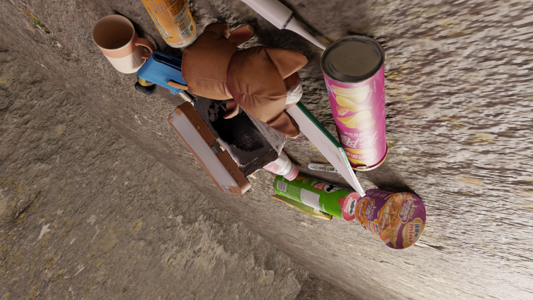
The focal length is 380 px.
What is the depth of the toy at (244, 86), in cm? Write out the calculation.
Opposite edges: (182, 51), (296, 83)
True size across the view ≈ 16.8 cm
Size in the image = √((296 - 182)² + (83 - 51)²) = 118 px
Depth = focal length × true size / size in the image = 380 × 16.8 / 118 = 54.1 cm
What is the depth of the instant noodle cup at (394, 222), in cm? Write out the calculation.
Opposite edges: (354, 214), (426, 214)
True size across the view ≈ 13.9 cm
Size in the image = 426 - 354 = 72 px
Depth = focal length × true size / size in the image = 380 × 13.9 / 72 = 73.4 cm
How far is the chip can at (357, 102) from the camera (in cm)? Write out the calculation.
Opposite edges: (351, 35), (356, 169)
True size across the view ≈ 17.6 cm
Size in the image = √((356 - 351)² + (169 - 35)²) = 134 px
Depth = focal length × true size / size in the image = 380 × 17.6 / 134 = 49.9 cm
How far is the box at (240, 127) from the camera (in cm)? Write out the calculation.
Opposite edges: (194, 105), (280, 154)
True size across the view ≈ 20.6 cm
Size in the image = √((280 - 194)² + (154 - 105)²) = 99 px
Depth = focal length × true size / size in the image = 380 × 20.6 / 99 = 79.1 cm
